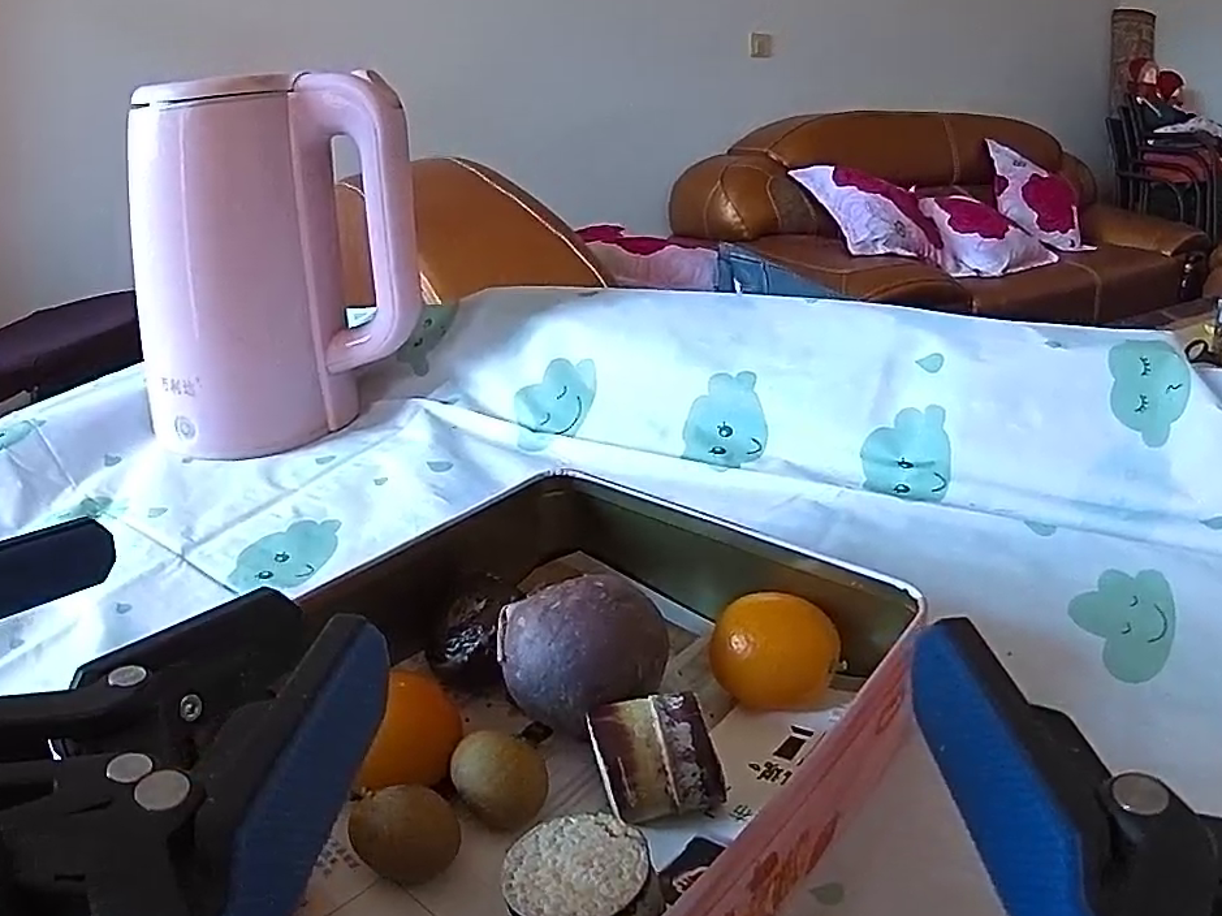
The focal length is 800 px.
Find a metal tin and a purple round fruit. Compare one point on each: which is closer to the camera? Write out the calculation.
Metal tin: at (742, 538), depth: about 25.1 cm
Purple round fruit: at (582, 651), depth: about 20.6 cm
Depths: 20.6 < 25.1
Closer: purple round fruit
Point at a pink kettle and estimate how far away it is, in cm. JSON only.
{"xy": [247, 271], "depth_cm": 39.5}
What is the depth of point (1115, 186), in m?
3.475
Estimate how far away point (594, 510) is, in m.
0.293
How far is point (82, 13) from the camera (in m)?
1.571
